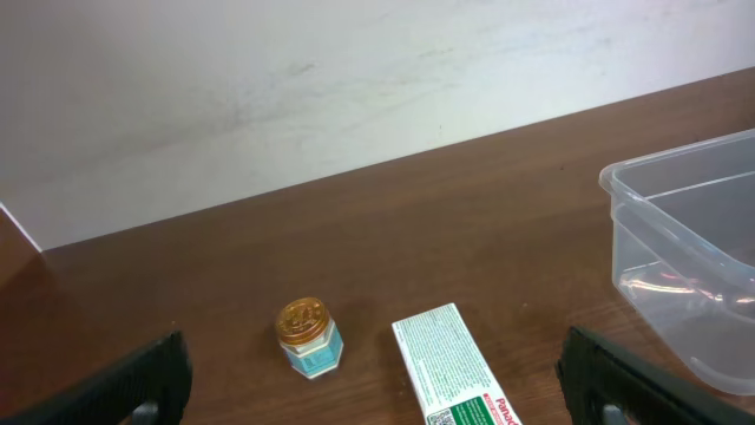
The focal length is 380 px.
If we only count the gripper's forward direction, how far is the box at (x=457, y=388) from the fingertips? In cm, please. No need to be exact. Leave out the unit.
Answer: 9
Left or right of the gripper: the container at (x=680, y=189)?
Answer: right
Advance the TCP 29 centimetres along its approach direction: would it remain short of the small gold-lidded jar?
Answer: Nope.
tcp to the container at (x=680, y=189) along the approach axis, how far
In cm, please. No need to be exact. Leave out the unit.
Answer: 19
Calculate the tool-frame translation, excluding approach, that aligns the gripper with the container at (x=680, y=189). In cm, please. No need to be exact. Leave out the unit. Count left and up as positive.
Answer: (-22, -4)
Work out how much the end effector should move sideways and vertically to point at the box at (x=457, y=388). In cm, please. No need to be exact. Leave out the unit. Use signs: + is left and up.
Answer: (-5, -12)
